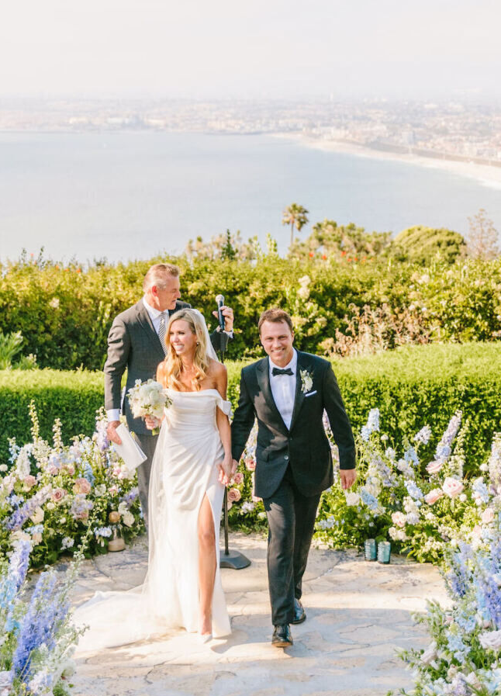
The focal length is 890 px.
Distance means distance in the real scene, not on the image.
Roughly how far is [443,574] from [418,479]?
6.07ft

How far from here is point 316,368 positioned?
455cm

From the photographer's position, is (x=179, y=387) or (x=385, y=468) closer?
(x=179, y=387)

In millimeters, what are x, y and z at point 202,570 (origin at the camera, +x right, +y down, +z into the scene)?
(-247, 1150, 4666)

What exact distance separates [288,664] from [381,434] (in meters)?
2.08

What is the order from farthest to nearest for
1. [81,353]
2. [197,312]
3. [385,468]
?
1. [81,353]
2. [385,468]
3. [197,312]

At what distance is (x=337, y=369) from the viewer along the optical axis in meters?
6.39

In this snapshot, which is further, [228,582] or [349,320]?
[349,320]

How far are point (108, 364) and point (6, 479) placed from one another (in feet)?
3.14

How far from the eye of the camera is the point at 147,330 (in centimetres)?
535

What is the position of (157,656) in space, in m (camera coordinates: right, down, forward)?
(-0.47, 1.55, 4.55)

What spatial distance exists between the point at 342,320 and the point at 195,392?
491 cm

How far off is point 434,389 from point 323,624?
1.92 metres

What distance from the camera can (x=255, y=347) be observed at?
31.3 ft

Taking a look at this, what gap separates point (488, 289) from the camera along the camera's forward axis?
9252mm

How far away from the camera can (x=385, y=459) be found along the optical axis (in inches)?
238

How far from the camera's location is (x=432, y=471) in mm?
5645

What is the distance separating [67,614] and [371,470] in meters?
2.70

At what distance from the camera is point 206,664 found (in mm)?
4444

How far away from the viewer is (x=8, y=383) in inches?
252

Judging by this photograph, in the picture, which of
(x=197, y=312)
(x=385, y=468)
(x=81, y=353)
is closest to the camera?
(x=197, y=312)

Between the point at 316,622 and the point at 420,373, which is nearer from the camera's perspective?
the point at 316,622

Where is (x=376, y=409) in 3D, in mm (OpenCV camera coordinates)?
(826, 400, 5873)
